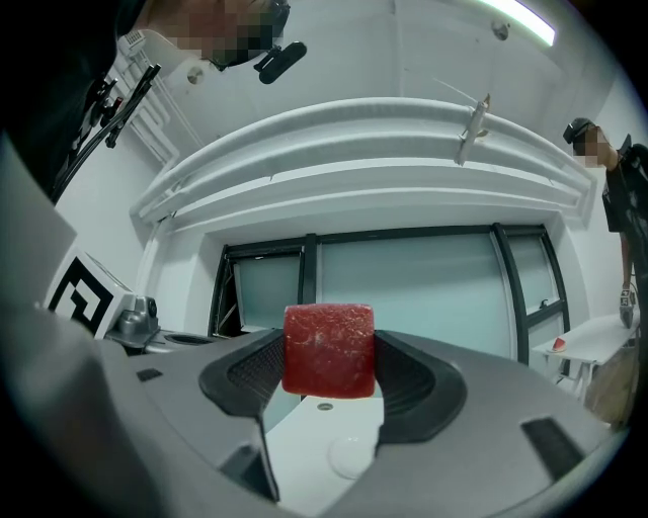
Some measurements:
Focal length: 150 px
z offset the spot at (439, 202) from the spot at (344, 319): 0.616 m
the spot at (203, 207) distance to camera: 0.997 m
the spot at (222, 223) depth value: 1.016 m
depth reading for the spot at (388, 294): 0.910 m
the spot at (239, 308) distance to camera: 1.217 m
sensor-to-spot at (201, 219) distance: 1.091 m
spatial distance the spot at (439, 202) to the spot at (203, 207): 1.648 m
